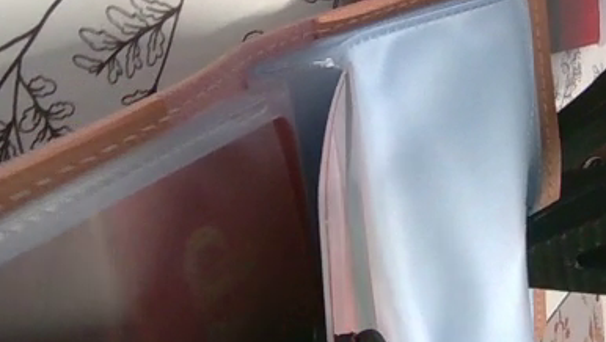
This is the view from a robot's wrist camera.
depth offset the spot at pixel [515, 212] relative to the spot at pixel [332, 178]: 2.9 centimeters.
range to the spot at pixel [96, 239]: 8.6 centimeters.
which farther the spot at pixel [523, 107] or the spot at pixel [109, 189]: The spot at pixel [523, 107].
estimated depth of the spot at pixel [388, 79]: 12.0 centimeters.
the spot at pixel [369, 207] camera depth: 12.4 centimeters.
